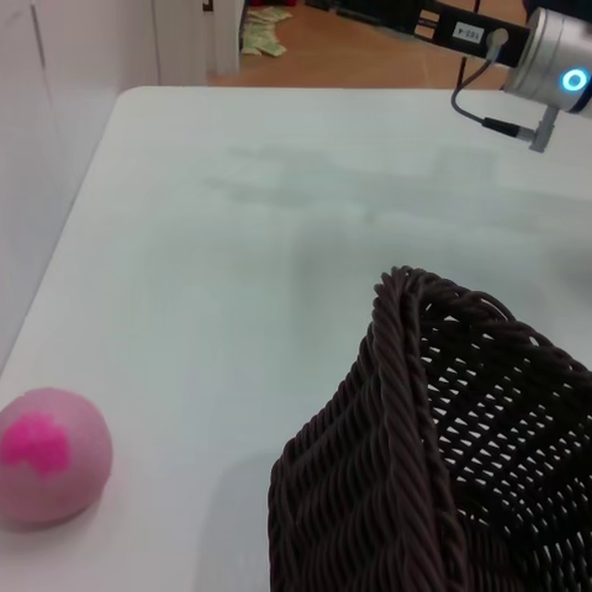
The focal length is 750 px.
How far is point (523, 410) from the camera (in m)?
0.365
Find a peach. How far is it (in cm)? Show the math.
Position in the image: (45, 454)
Endpoints: (45, 389), (45, 522)
Span in the image = 522 - 389 = 133 px
Physical span ≈ 6.4 cm
Depth = focal length × physical span / span in the image = 750 × 6.4 / 133 = 36.1 cm
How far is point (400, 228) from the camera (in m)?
0.585
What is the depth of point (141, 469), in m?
0.417
